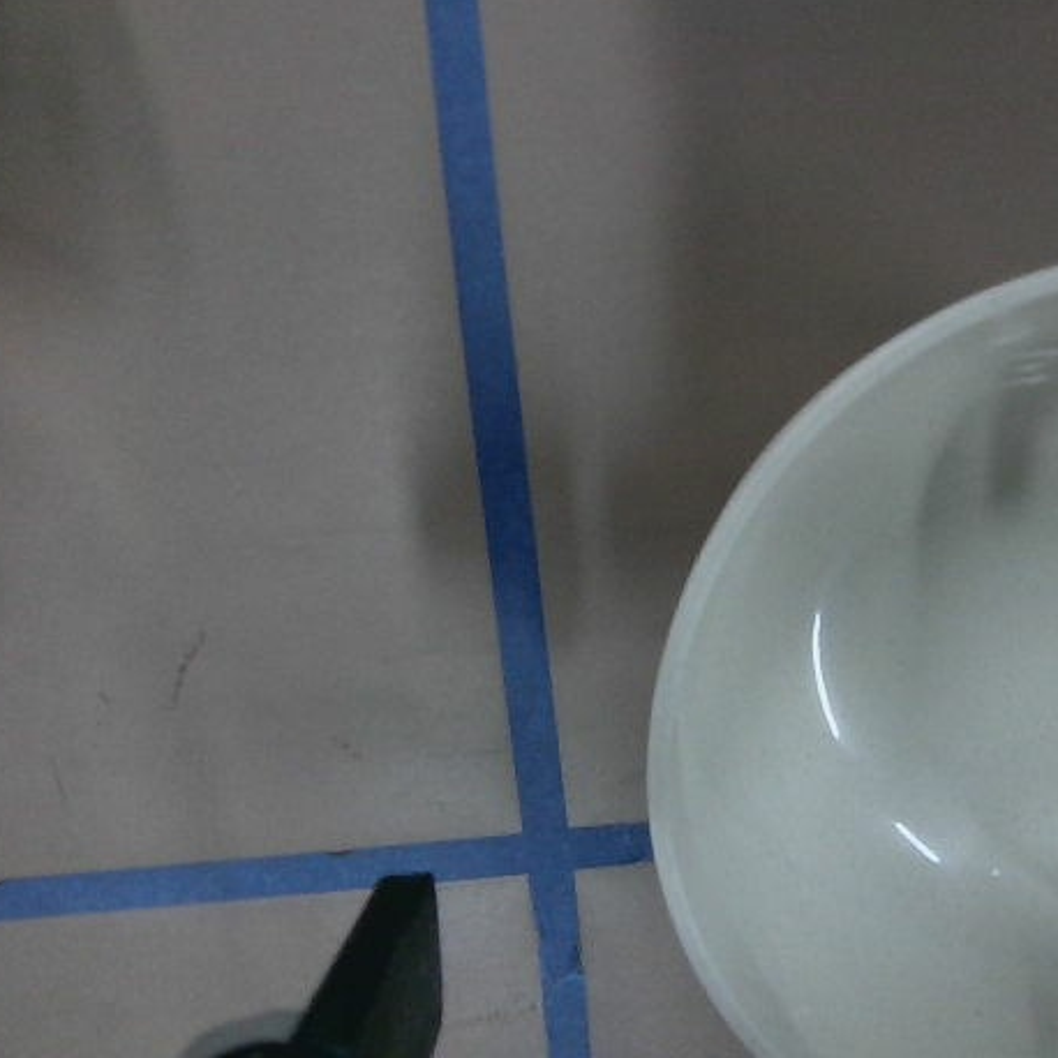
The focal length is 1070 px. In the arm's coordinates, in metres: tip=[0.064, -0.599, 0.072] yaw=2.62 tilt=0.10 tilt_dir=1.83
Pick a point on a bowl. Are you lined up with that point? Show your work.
Bowl: pixel (1047, 608)
Spot straight below the gripper: (712, 714)
Error right in the picture ≈ 0.070 m
Error up in the picture ≈ 0.022 m
Picture right, in the arm's axes = (cos(yaw), sin(yaw)) = (cos(2.62), sin(2.62)) = (-0.867, 0.498)
Picture up, in the arm's axes = (-sin(yaw), cos(yaw)) = (-0.498, -0.867)
Move = error right × picture right + error up × picture up = 0.070 × (-0.867, 0.498) + 0.022 × (-0.498, -0.867) = (-0.072, 0.016) m
Goal = tip + move = (0.064, -0.599) + (-0.072, 0.016) = (-0.008, -0.583) m
Length of the move = √((-0.072)² + 0.016²) = 0.074 m
Lined up (within 0.02 m)? 0.074 ≥ 0.02, so no
